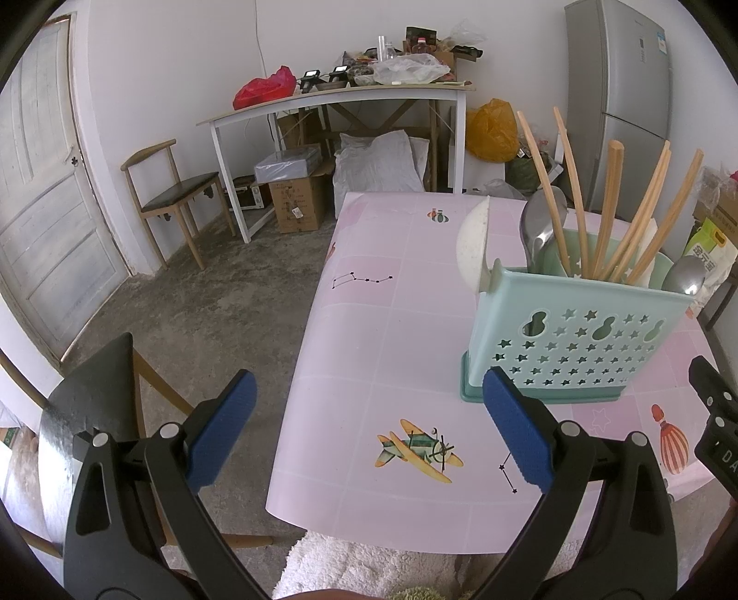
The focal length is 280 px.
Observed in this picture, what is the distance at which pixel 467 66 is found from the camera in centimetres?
145.9

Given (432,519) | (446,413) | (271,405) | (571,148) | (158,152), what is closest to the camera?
(432,519)

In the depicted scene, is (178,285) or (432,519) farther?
(178,285)

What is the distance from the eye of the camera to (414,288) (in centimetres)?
34.8

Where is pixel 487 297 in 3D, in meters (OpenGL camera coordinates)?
(0.075, -0.002, -0.171)

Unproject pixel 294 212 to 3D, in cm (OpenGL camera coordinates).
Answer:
(-39.4, 42.0, -138.9)

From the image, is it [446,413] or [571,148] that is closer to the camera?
[446,413]

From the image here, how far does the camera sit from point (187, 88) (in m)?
1.178

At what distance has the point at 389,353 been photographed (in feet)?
0.913

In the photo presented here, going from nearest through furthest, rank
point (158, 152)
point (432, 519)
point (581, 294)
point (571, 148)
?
point (581, 294), point (432, 519), point (158, 152), point (571, 148)

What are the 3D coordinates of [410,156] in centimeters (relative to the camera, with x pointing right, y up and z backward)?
(21.6, 75.3, -142.1)

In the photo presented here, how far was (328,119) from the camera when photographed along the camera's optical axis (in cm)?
190.9

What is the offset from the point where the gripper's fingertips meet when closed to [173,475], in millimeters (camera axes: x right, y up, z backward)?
(-48, -9, 85)

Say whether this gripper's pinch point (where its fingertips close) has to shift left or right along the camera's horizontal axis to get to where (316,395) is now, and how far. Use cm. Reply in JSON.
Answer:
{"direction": "left", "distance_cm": 5.0}

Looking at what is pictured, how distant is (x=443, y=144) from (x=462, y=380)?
1.741 metres

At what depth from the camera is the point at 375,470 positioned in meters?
0.191

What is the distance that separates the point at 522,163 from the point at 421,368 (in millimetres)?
1836

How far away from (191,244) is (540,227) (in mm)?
1450

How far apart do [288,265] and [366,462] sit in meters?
1.139

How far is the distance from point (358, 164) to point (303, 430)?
4.610 ft

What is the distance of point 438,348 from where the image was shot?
277 mm

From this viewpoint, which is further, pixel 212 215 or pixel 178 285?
pixel 212 215

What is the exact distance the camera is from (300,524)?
157mm

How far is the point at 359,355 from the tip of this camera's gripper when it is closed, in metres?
0.151

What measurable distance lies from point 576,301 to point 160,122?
1967 millimetres

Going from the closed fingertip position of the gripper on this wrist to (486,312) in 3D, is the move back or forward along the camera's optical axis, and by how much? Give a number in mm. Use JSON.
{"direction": "forward", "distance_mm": 45}

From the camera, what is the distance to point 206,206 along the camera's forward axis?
1640mm
